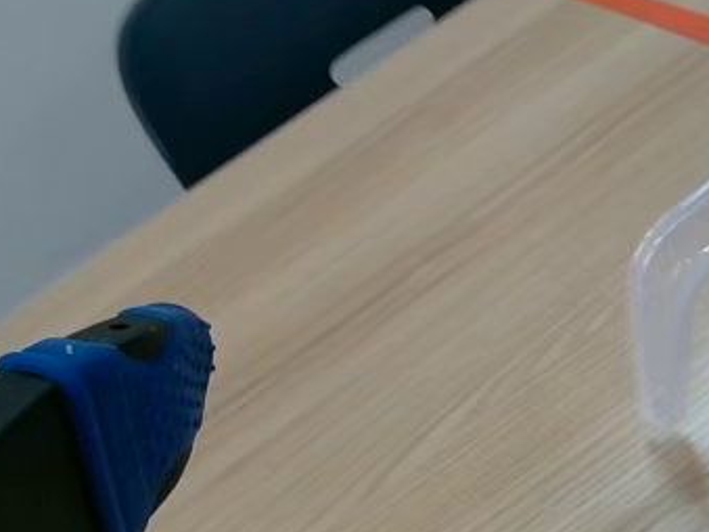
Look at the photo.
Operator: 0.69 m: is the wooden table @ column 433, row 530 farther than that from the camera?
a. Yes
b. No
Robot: b
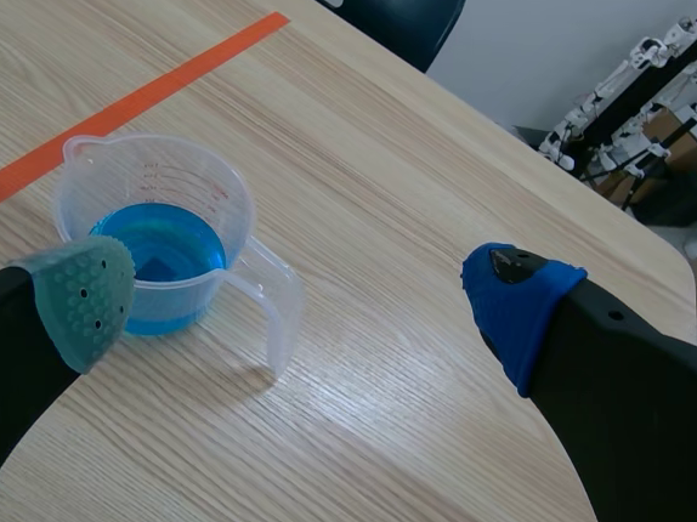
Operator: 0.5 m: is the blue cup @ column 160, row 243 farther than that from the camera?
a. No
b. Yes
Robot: a
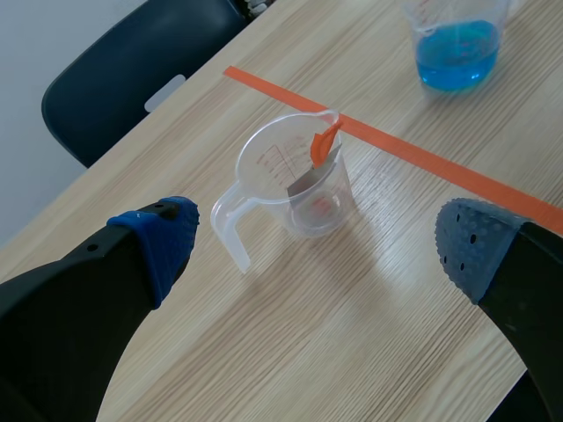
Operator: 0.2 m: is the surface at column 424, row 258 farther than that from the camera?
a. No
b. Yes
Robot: b
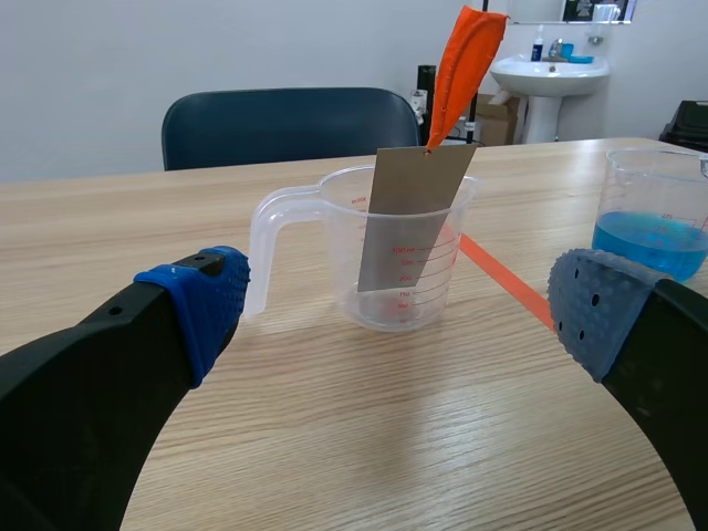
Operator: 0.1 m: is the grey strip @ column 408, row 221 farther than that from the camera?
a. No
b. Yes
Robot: b
